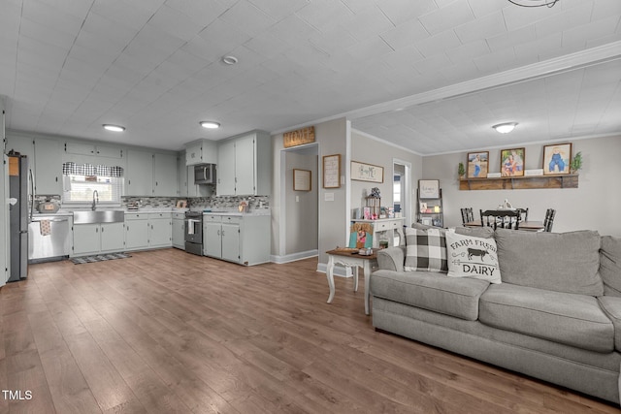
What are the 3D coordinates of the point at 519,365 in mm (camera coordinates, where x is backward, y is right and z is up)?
(-1825, 1324, -1001)

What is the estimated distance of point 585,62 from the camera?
8.65ft

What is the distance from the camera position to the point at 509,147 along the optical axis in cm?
685

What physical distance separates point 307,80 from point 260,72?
0.53m

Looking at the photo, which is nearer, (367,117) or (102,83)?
(102,83)

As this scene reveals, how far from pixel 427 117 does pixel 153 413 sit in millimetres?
4944

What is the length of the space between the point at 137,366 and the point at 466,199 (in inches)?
303

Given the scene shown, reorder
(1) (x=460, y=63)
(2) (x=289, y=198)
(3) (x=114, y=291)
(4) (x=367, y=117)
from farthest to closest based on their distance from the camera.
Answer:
1. (2) (x=289, y=198)
2. (4) (x=367, y=117)
3. (3) (x=114, y=291)
4. (1) (x=460, y=63)

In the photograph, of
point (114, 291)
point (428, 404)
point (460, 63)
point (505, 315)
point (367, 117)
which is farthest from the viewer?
point (367, 117)

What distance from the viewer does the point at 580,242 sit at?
2172 millimetres

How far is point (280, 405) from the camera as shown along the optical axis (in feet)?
5.18

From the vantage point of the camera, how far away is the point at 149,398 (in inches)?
64.6

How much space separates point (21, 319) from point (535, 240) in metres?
4.66

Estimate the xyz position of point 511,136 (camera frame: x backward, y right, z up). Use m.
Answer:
(-6.00, 4.19, 1.47)

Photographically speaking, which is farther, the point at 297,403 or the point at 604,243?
the point at 604,243

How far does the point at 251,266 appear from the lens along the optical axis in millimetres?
5160

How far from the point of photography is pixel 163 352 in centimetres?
216

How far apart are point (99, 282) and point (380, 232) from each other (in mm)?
4450

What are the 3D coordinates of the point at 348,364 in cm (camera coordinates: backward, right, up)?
(-199, 26, -109)

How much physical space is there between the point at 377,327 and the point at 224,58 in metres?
2.81

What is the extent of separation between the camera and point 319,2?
6.50 ft

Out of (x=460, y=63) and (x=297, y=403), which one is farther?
(x=460, y=63)

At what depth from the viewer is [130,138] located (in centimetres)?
602
